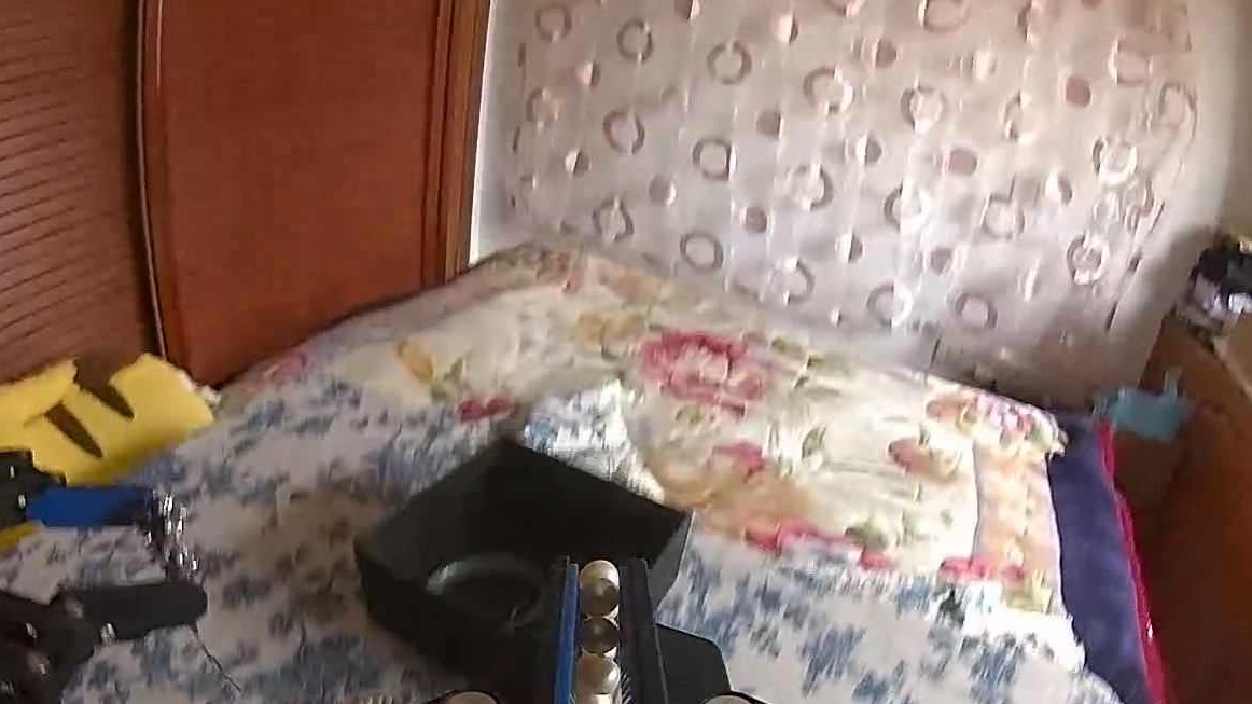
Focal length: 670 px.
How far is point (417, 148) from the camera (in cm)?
129.9
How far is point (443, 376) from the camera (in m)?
1.065
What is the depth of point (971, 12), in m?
1.458
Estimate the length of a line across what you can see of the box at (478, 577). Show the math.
Actual size ≈ 15.2 cm
Endpoints: (387, 628), (634, 492)
Apparent size = √((634 − 387)² + (628 − 492)²) = 282 px
